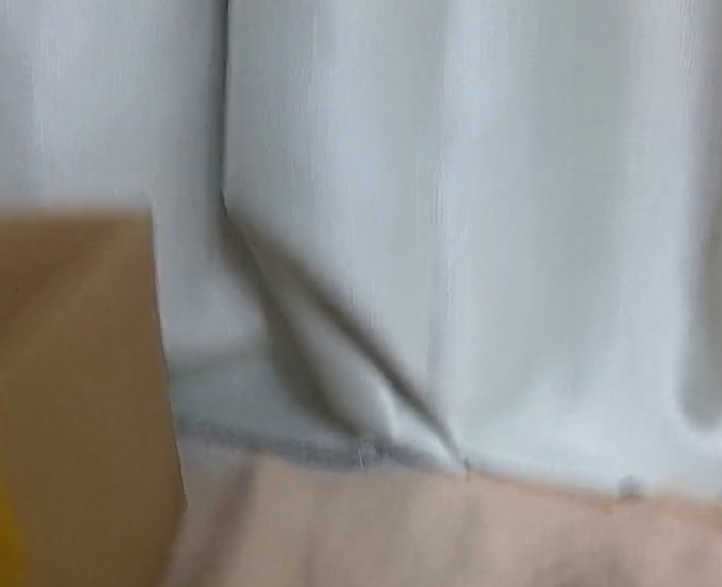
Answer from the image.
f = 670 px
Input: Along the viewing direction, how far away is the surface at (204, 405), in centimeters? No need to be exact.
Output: approx. 41 cm
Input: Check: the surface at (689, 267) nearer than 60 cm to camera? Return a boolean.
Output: true
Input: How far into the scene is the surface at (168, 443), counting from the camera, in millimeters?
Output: approx. 303 mm
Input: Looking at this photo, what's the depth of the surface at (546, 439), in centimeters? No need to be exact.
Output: approx. 38 cm
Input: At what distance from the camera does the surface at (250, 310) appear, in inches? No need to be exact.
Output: approx. 14 in
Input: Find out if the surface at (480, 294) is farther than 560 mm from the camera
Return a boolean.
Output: false
